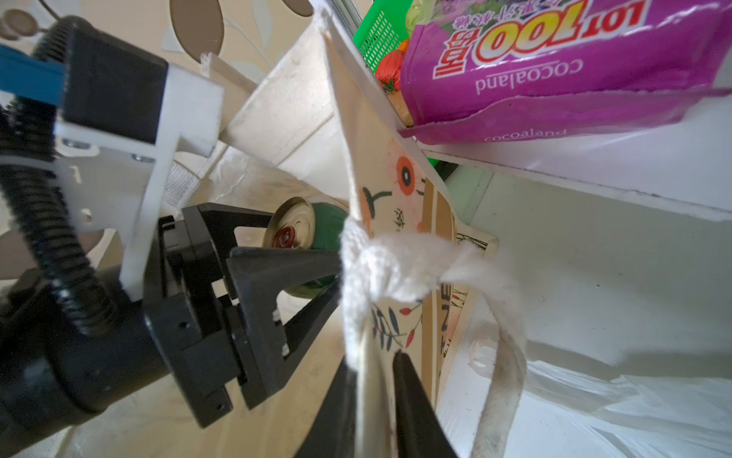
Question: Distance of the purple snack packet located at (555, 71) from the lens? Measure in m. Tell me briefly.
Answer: 0.113 m.

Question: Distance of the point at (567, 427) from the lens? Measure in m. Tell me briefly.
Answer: 0.226 m.

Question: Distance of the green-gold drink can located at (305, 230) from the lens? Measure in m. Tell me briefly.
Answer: 0.166 m.

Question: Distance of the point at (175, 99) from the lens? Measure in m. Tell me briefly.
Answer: 0.100 m.

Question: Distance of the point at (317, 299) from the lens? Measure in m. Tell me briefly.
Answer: 0.148 m.

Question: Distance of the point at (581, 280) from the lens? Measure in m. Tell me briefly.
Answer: 0.258 m.

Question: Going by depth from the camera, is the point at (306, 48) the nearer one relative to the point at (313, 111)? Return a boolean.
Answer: True

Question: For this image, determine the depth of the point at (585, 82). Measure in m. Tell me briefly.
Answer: Somewhere near 0.111 m.

